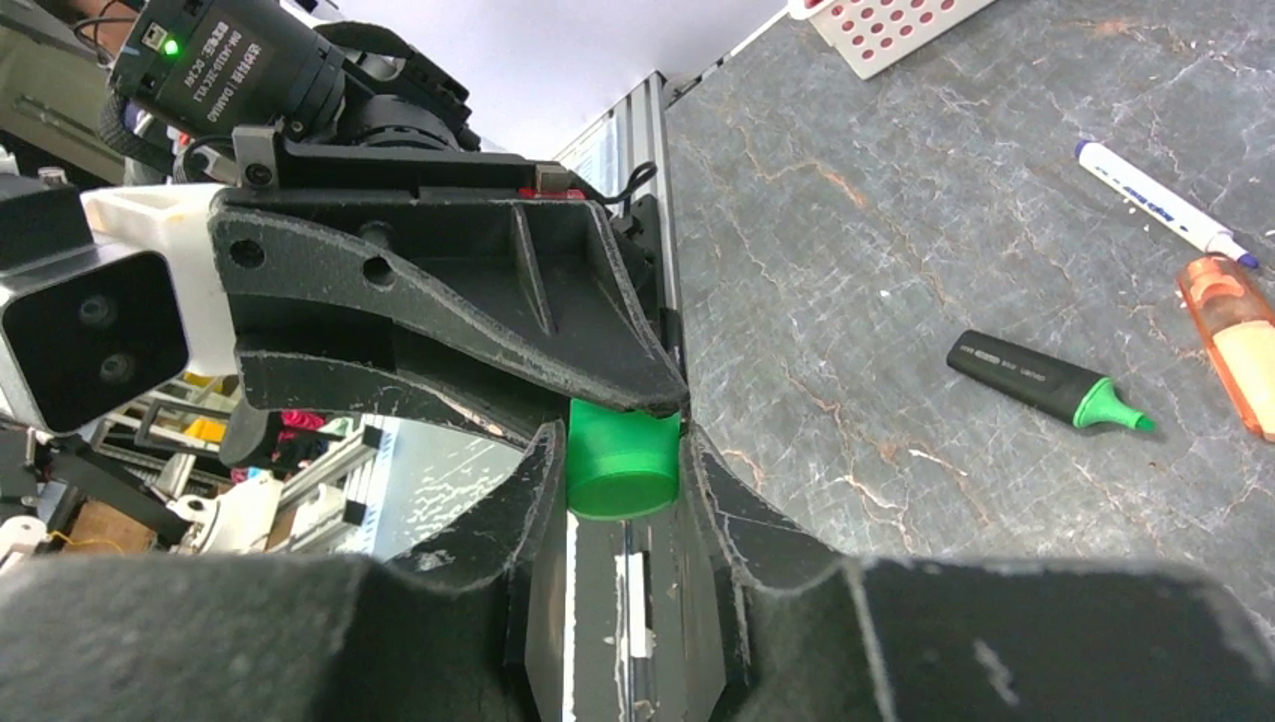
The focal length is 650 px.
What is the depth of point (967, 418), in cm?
34.5
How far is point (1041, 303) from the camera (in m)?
0.343
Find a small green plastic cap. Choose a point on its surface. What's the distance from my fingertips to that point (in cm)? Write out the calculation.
Where the fingertips would meet: pixel (627, 436), depth ~ 15.0 cm
Small green plastic cap: pixel (621, 444), depth ~ 13.8 cm
Forward = object depth - fingertip depth = 13.8 - 15.0 = -1.2 cm
Right of the fingertips ~ -0.1 cm
Down from the fingertips ~ 0.0 cm
Total distance = sqrt(forward**2 + right**2 + down**2) = sqrt((-1.2)**2 + (-0.1)**2 + 0.0**2) = 1.2 cm
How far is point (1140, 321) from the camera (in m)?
0.307
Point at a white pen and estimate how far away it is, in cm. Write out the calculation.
Pixel: (1184, 218)
Edge pixels: (1075, 147), (1255, 267)
Size in pixels = sqrt((1255 - 1075)**2 + (267 - 147)**2) = 216 px
Real size ~ 10.7 cm
Distance from the camera = focal length * real size / size in pixels = 650 * 10.7 / 216 = 32.2 cm
